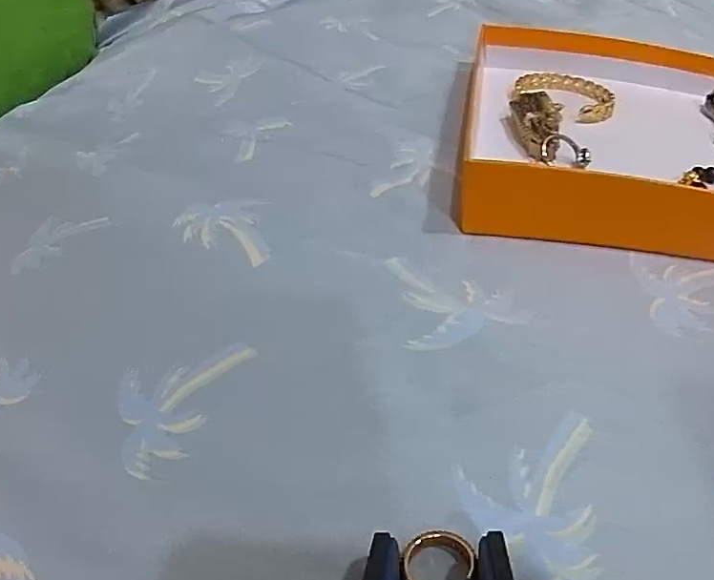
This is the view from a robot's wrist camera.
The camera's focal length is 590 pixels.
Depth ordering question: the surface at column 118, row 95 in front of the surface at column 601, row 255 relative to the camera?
No.

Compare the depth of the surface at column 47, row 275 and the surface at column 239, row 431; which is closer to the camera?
The surface at column 239, row 431.

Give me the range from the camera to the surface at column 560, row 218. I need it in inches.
About 8 inches.

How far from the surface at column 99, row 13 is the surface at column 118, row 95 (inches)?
About 10 inches.

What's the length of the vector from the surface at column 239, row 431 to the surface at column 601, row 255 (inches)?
About 6 inches.

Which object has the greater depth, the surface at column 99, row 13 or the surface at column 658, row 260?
The surface at column 99, row 13.

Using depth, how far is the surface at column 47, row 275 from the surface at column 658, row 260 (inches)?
About 10 inches.

